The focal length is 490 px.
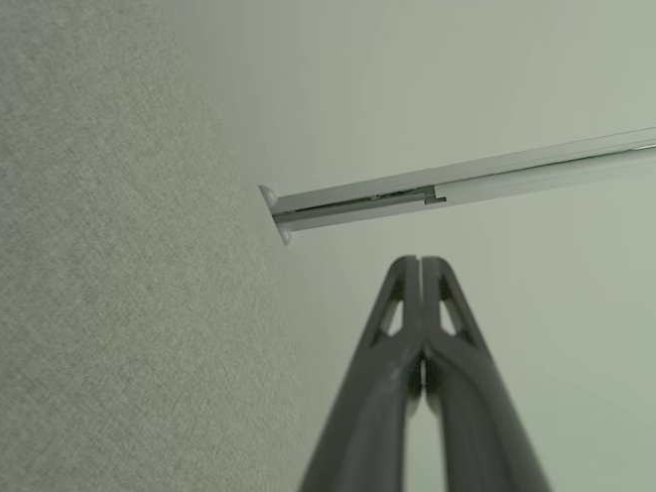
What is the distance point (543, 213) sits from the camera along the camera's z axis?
72.8 cm

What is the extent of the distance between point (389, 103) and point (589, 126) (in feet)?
0.978

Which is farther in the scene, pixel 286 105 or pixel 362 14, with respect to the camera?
pixel 286 105

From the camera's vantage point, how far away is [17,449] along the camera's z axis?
17.9 cm

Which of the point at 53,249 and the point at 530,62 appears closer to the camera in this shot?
the point at 53,249

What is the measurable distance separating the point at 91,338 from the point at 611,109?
0.690 m

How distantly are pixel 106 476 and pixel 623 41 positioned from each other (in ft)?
2.334

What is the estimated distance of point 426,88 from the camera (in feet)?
2.177

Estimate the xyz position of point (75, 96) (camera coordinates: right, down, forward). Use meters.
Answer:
(-0.110, -0.067, 0.236)

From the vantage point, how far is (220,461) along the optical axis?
282 mm

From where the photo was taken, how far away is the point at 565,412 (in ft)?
3.131

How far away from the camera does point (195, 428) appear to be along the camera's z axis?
0.872 feet

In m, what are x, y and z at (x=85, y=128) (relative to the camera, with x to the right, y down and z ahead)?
(-0.106, -0.053, 0.238)

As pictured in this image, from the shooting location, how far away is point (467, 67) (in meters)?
0.638

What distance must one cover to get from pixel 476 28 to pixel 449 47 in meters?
0.044

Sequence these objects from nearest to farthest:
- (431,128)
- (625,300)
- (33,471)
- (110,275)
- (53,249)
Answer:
(33,471) < (53,249) < (110,275) < (431,128) < (625,300)

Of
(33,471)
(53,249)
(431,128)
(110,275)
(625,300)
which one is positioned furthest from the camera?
(625,300)

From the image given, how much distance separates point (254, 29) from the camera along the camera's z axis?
660 mm

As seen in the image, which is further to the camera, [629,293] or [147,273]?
[629,293]

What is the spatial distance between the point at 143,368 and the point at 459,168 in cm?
58.4

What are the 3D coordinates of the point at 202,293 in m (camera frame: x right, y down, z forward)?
(-0.069, 0.027, 0.299)

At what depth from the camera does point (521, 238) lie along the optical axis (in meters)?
0.758

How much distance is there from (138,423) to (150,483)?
0.028 metres
